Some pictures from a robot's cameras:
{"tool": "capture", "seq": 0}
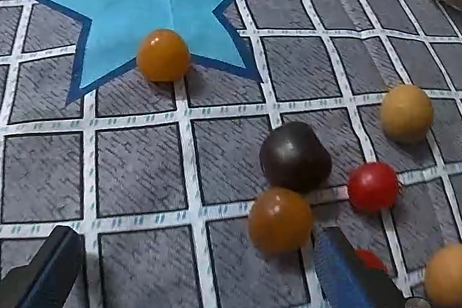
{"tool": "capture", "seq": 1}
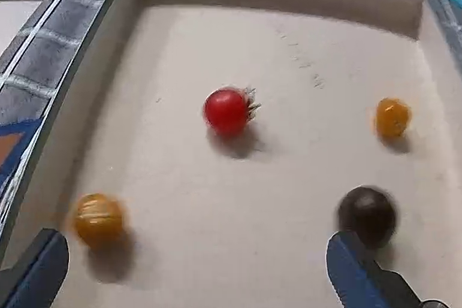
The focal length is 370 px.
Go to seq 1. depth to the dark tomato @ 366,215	13.3 centimetres.
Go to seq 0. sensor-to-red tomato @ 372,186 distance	12.8 centimetres.
